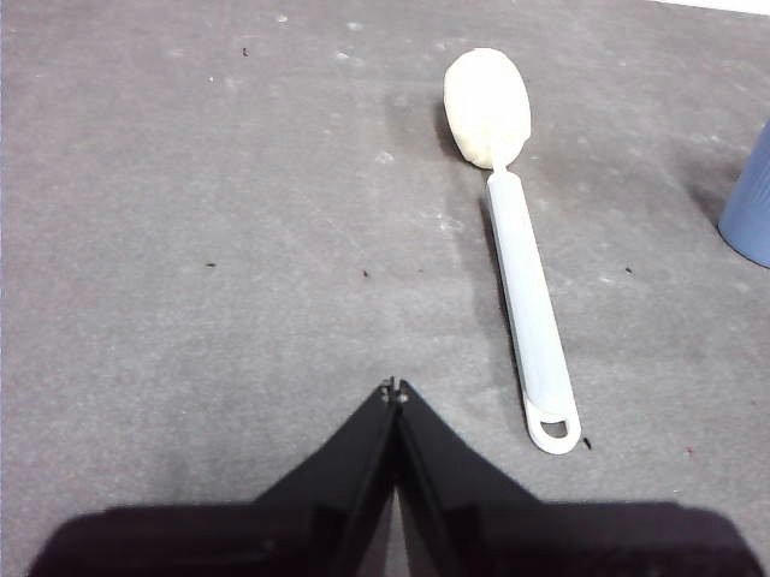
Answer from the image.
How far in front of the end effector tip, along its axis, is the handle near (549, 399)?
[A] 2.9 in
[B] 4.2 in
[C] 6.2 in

A

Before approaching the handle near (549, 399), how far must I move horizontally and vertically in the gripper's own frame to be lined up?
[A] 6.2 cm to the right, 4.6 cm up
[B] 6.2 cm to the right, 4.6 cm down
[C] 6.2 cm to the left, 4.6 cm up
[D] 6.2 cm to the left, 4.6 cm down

B

